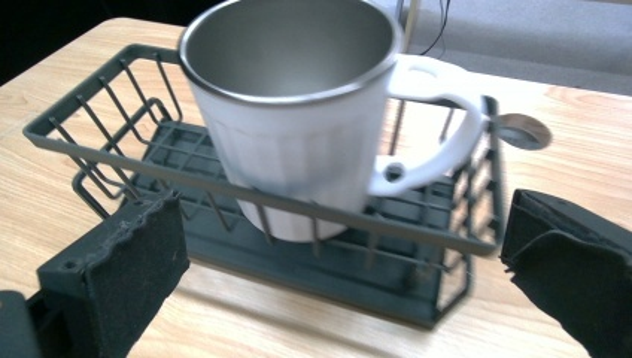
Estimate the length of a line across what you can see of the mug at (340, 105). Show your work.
Real span ~ 10.8 cm
Edges: (198, 105), (482, 105)
Span in pixels = 482 - 198 = 284 px
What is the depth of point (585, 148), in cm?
28.4
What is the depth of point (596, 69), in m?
1.730
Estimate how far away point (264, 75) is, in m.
0.169
